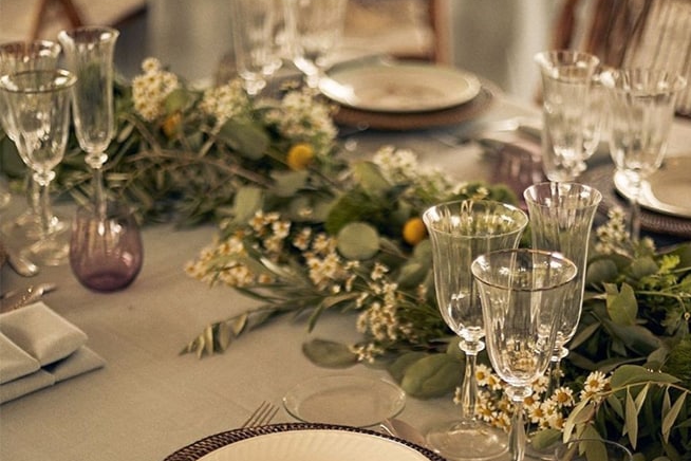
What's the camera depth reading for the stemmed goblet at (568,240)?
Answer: 1.81 meters.
